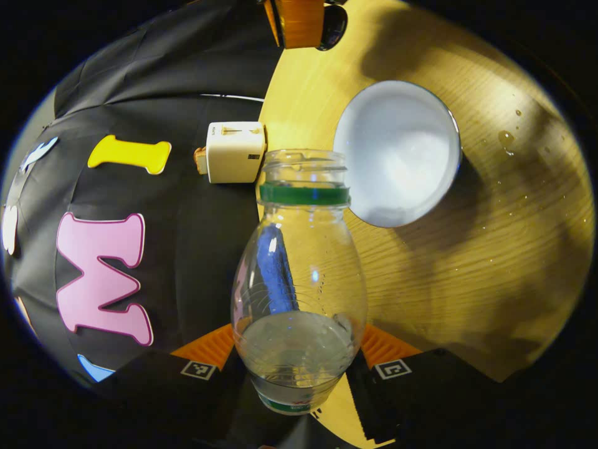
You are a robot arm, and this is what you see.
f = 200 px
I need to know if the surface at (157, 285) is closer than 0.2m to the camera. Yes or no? no
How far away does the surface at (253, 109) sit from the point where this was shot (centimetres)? 65.9cm
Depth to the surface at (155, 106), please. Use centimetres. 44.7cm
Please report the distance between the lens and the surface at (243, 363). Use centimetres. 7.7cm
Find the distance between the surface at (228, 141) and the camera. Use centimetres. 41.5cm
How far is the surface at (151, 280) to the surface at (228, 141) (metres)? 0.407m
